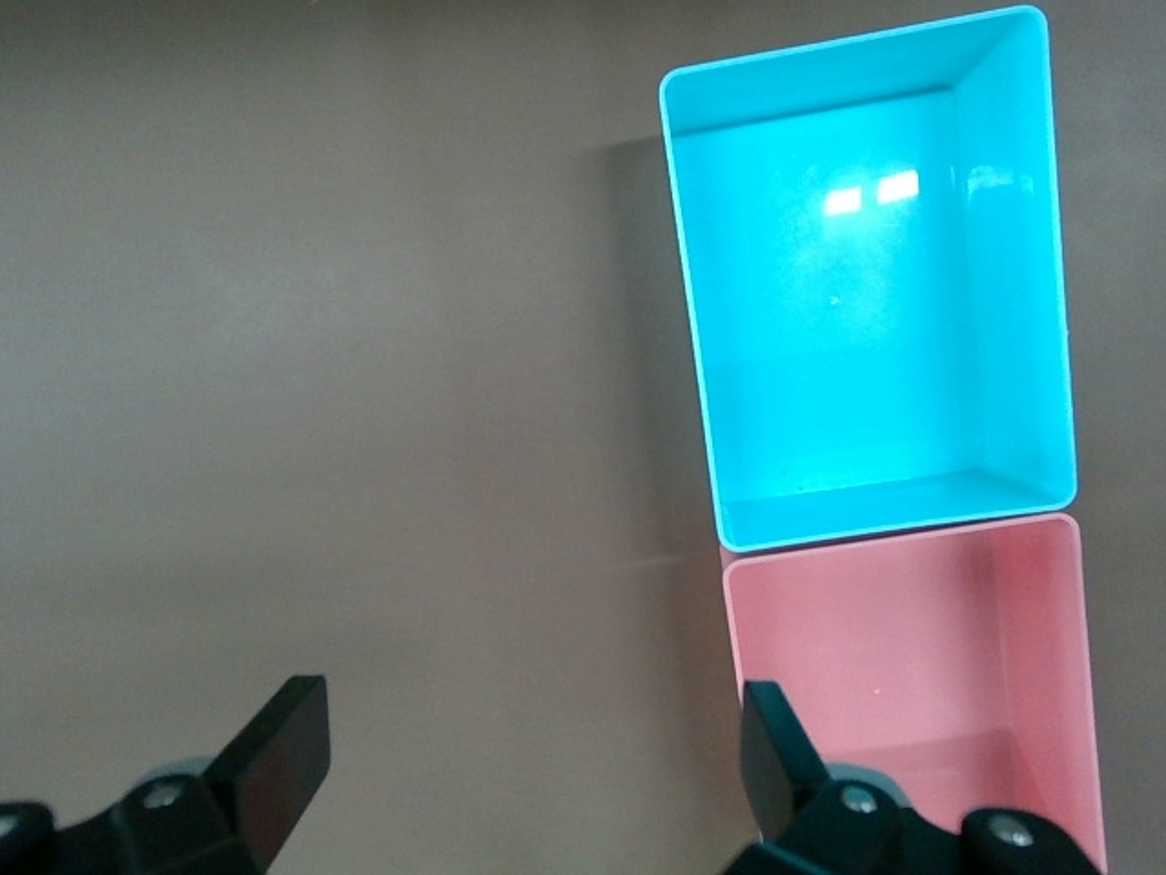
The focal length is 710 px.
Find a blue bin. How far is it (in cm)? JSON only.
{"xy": [864, 181], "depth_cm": 53.7}
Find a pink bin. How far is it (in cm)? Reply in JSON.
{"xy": [930, 651], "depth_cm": 58.1}
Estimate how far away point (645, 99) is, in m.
0.540
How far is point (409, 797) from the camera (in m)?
0.630
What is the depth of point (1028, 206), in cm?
46.0
